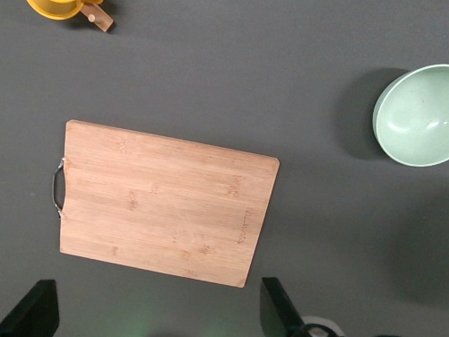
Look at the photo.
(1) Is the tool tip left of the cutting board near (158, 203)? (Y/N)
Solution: N
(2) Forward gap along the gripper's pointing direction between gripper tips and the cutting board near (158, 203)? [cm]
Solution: 39.8
